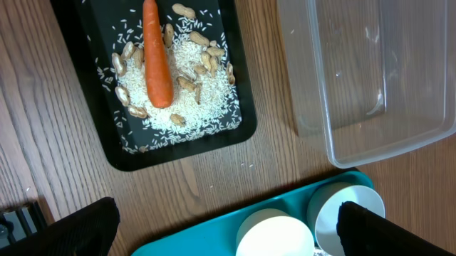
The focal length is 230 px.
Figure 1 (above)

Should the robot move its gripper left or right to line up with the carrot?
left

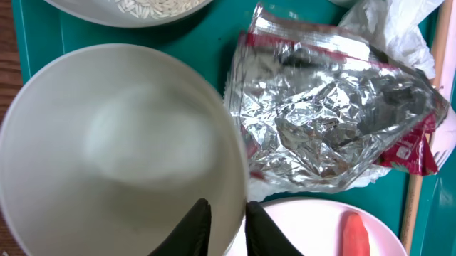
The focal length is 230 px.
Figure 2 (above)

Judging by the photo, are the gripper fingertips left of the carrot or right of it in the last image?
left

